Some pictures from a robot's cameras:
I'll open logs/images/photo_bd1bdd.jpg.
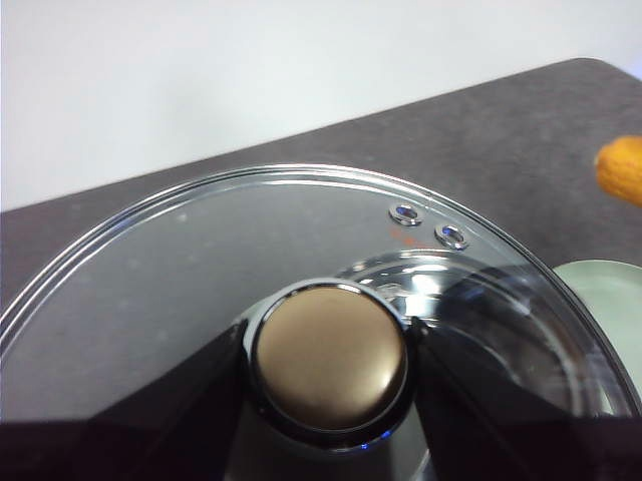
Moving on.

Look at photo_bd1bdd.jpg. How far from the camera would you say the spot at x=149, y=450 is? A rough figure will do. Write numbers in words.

Three inches.

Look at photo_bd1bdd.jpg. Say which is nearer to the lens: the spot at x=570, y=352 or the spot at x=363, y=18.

The spot at x=570, y=352.

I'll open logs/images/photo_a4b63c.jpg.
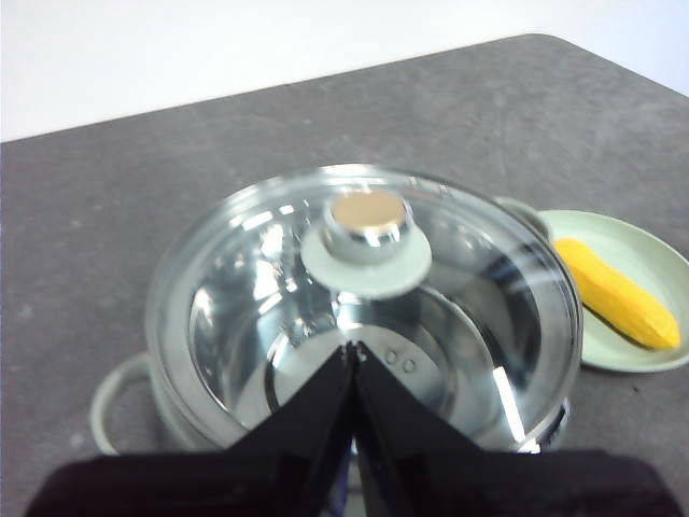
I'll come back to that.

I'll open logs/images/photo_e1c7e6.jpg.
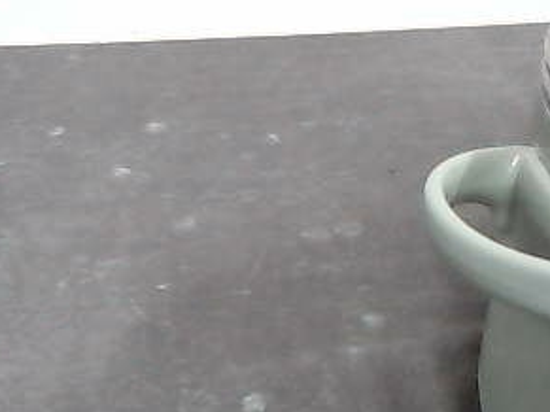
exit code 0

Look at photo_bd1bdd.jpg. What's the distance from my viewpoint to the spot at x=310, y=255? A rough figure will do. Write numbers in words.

Seven inches.

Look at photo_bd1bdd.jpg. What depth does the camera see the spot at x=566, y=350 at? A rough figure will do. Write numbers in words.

Six inches.

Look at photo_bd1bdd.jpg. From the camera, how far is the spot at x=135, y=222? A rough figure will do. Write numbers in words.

Seven inches.

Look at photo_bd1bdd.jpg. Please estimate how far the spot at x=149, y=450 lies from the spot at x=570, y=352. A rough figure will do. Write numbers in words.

Six inches.

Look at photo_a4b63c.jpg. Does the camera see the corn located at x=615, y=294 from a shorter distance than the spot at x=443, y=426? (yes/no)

No.

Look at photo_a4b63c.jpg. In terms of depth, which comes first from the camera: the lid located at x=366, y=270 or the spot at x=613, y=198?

The lid located at x=366, y=270.

